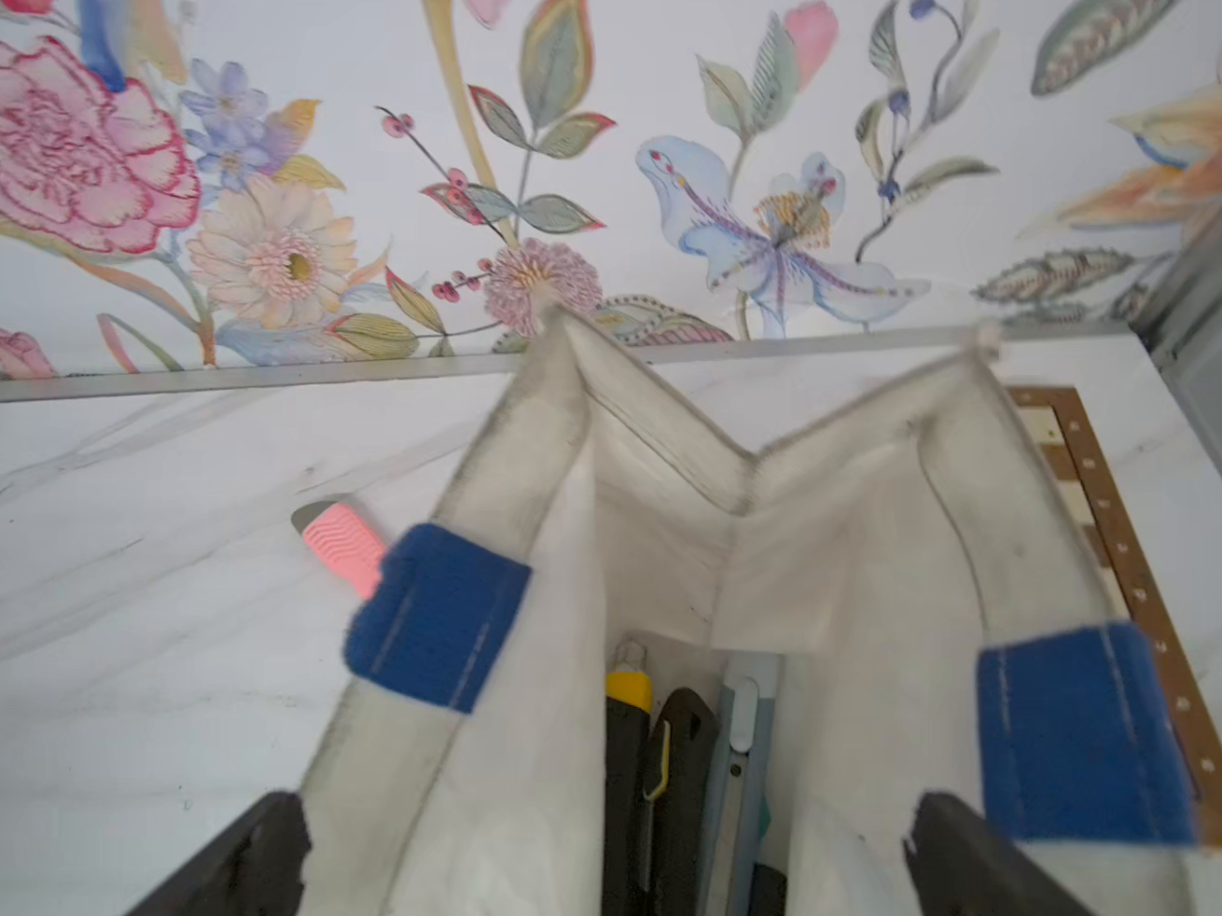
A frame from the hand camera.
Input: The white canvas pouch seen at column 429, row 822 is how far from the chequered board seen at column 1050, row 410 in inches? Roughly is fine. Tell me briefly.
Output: About 16 inches apart.
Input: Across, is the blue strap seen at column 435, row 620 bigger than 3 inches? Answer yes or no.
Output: no
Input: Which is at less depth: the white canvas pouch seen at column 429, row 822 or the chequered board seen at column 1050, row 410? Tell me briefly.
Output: The white canvas pouch is closer to the camera.
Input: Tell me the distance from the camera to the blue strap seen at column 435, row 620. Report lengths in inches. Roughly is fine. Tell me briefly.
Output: Around 6 inches.
